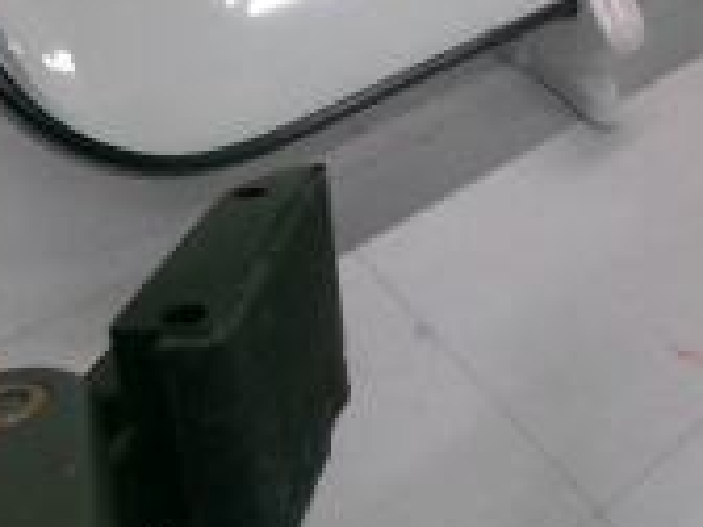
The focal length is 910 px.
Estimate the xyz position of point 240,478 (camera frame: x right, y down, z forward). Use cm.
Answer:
(-1.0, 2.0, 8.6)

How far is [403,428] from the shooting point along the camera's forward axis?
0.168 m

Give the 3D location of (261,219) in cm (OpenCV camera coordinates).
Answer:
(-0.9, -0.5, 10.1)

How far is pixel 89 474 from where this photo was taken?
7.5 cm

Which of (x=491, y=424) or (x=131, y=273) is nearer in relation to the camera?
(x=491, y=424)

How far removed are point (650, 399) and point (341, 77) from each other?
0.280 feet

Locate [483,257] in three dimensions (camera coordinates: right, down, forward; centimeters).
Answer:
(2.8, -0.1, 19.3)

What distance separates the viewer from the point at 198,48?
0.166 metres

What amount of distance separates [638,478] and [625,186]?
7.4 cm

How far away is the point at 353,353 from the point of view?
0.179 m

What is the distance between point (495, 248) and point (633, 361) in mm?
39

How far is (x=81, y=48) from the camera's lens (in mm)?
159

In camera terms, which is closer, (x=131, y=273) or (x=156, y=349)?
(x=156, y=349)

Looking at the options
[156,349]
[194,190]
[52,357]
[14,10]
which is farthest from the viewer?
[194,190]

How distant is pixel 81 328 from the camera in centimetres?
18.1

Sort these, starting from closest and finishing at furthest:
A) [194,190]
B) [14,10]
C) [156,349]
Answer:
[156,349] < [14,10] < [194,190]

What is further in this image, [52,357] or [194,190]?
[194,190]

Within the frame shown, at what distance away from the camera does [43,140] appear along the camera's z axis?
159mm

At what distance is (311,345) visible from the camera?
0.105 m

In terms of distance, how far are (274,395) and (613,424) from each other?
9.7cm

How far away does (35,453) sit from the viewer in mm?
78

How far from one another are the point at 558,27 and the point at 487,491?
0.360 ft

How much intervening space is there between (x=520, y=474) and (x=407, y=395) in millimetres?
26
